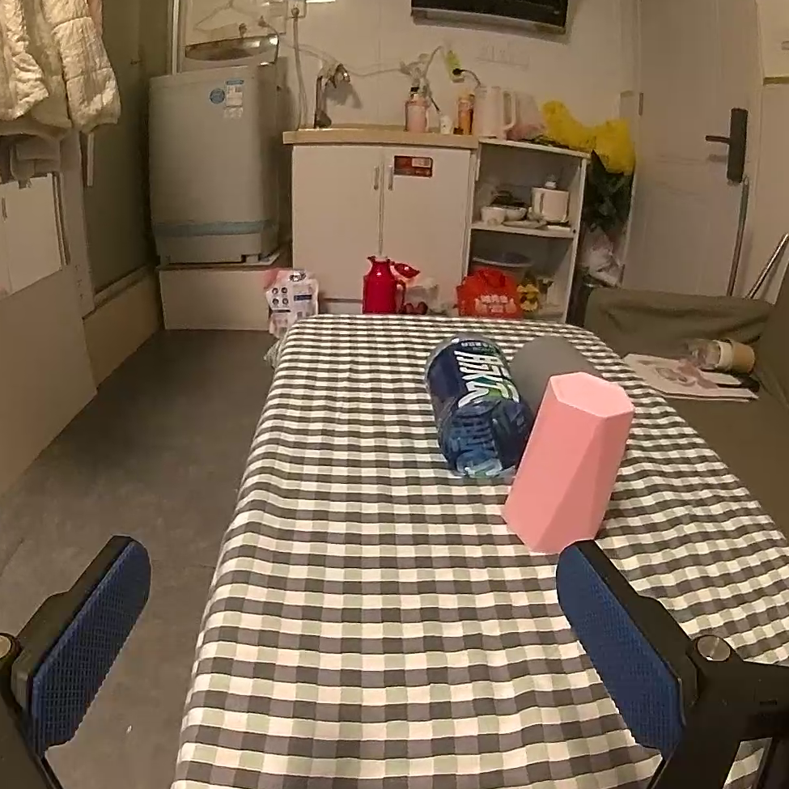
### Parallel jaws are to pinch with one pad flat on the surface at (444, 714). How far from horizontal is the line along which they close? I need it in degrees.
90

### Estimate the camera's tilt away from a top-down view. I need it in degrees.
62

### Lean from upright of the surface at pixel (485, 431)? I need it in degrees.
6

